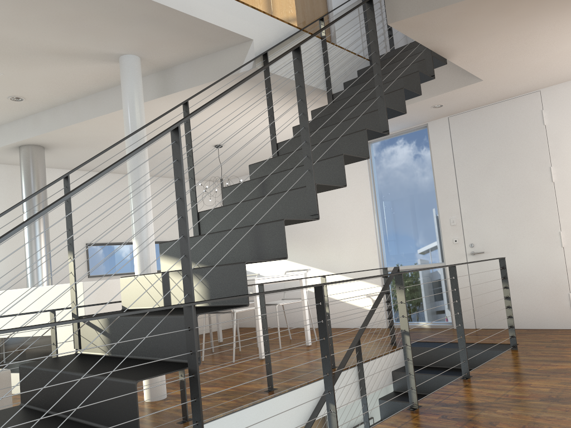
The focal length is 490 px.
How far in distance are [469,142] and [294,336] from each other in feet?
9.39

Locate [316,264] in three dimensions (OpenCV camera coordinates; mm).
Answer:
(396, 487, 6328)

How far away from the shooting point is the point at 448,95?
4.48m

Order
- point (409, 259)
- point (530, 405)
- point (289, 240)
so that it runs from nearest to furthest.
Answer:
point (530, 405), point (409, 259), point (289, 240)

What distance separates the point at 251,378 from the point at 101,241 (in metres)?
3.18

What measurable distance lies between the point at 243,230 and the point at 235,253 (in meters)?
0.12

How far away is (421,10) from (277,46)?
1.14 meters

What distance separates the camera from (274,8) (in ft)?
12.5

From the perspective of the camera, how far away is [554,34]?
3385 mm

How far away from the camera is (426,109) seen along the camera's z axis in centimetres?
484

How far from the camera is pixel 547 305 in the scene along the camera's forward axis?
14.9 ft

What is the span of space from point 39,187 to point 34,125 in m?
0.59

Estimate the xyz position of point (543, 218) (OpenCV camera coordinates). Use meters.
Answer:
(2.38, -0.08, 4.54)

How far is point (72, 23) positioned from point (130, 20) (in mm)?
343

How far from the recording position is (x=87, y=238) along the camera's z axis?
5.86 meters

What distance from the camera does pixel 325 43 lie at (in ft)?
13.3

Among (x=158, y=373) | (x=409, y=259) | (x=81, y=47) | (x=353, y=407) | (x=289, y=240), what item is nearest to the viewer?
(x=158, y=373)

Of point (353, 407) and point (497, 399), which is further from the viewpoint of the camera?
point (353, 407)

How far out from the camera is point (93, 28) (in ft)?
10.2

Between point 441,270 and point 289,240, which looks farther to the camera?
point 289,240

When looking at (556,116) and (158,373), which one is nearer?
(158,373)

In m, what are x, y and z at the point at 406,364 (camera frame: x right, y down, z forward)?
(0.64, 0.73, 2.61)

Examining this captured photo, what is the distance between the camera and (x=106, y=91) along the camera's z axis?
4.08 meters
